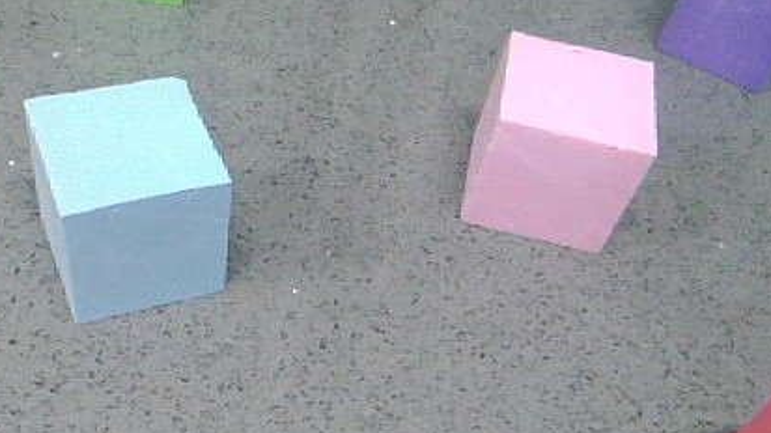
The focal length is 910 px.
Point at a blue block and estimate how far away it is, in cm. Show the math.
Pixel: (131, 180)
Opposite edges: (115, 86), (156, 305)
Apparent size = √((156 - 115)² + (305 - 86)²) = 223 px
Physical size ≈ 8.2 cm
Distance from the camera = focal length · physical size / apparent size = 910 · 8.2 / 223 = 33.5 cm
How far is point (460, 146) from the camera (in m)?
0.431
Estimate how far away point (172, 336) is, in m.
0.347
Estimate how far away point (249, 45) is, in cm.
45.9
